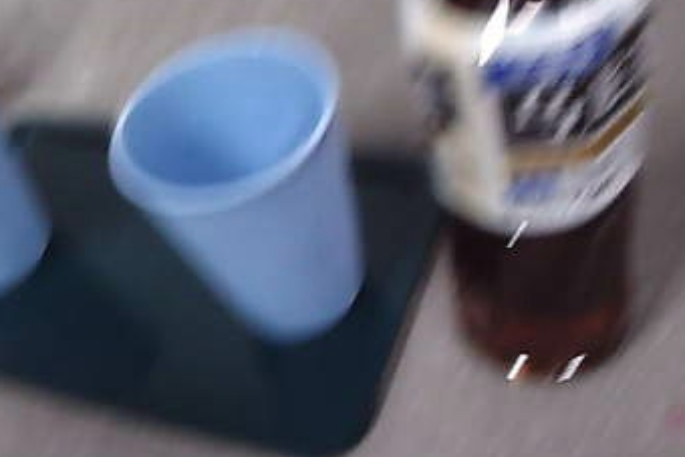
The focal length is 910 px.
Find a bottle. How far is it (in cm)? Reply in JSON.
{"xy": [524, 9], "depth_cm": 21.8}
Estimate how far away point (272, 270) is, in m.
0.33
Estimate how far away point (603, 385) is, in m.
0.34
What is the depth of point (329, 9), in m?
0.51
